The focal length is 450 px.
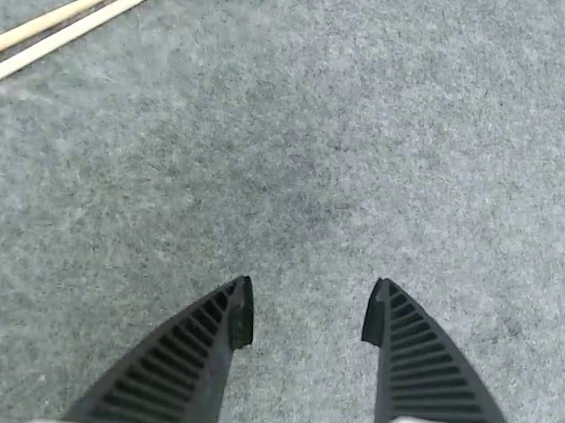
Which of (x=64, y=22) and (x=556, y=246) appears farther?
(x=556, y=246)

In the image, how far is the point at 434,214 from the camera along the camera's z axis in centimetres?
28.9

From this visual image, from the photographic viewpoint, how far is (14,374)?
192mm

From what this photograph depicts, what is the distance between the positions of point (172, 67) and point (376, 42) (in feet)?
0.445

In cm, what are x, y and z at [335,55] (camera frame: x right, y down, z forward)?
(3.3, -9.7, 28.3)

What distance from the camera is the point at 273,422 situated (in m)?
0.229

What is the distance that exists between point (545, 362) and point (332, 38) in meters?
0.253

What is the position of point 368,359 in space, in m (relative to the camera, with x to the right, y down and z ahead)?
(0.048, 0.083, 0.254)

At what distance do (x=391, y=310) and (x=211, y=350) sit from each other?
0.156ft

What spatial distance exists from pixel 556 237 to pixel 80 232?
31.1 cm

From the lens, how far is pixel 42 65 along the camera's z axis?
217 mm

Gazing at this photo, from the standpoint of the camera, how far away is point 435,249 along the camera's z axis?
285 mm

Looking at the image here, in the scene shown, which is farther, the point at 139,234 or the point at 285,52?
the point at 285,52

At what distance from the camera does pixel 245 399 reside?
0.226m

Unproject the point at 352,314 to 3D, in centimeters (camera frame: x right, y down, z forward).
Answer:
(3.9, 5.8, 25.6)

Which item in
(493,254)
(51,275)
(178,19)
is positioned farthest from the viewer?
(493,254)

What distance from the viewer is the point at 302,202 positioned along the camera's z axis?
0.842 ft

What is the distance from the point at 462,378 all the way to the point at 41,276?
181 millimetres

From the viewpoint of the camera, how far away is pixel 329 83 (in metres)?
0.278

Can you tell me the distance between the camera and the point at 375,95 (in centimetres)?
28.9

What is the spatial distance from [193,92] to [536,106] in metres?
0.257

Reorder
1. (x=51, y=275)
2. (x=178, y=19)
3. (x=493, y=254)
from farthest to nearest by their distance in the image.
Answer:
(x=493, y=254) → (x=178, y=19) → (x=51, y=275)

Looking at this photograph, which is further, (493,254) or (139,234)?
(493,254)
